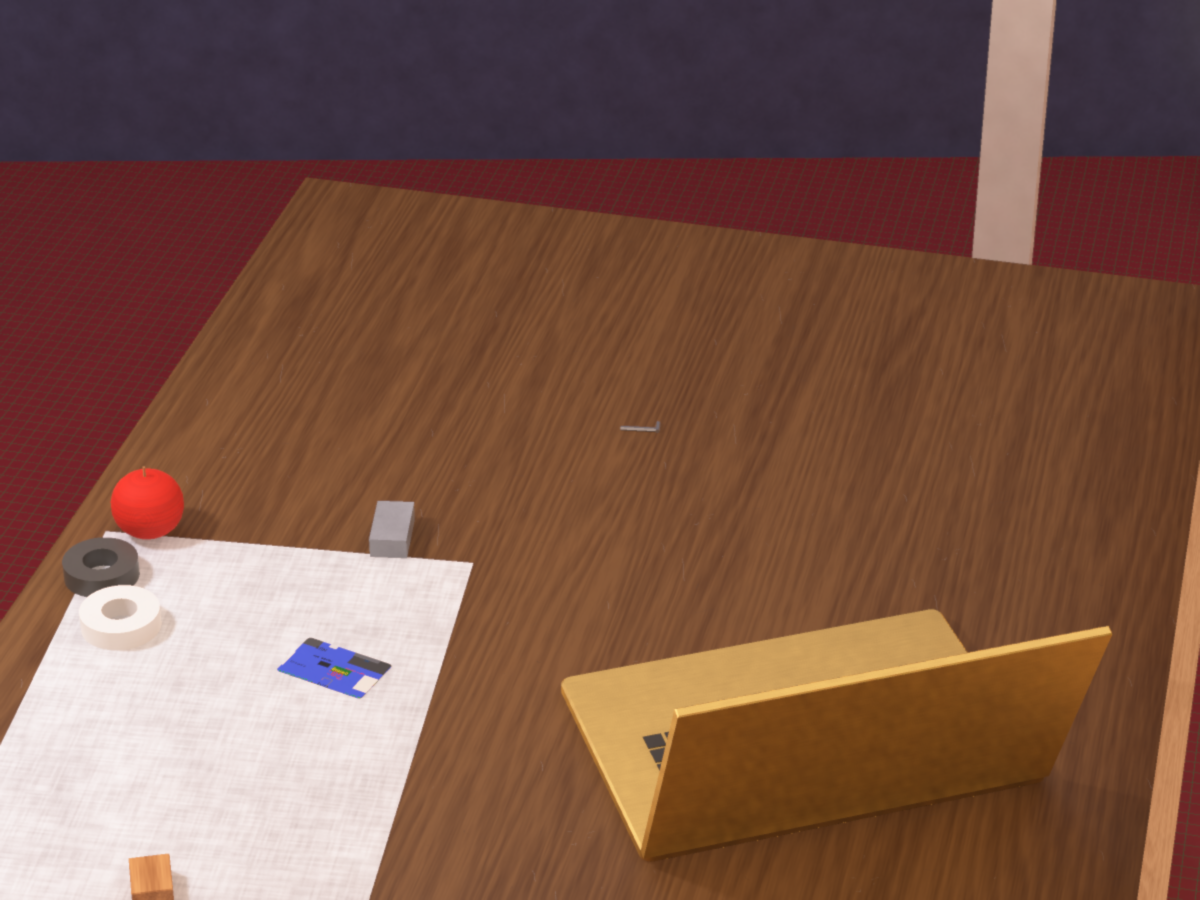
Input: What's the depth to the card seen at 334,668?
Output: 2.61 metres
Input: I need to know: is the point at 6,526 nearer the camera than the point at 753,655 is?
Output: nope
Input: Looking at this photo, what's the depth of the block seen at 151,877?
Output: 2.35 metres
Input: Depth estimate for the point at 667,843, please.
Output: 2.38 metres
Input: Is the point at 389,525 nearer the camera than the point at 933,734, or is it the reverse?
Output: the point at 933,734
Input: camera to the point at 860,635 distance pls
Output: 2.63 metres
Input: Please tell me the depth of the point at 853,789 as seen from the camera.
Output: 2.40 metres
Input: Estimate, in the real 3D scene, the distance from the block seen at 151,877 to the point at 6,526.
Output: 1.84 metres
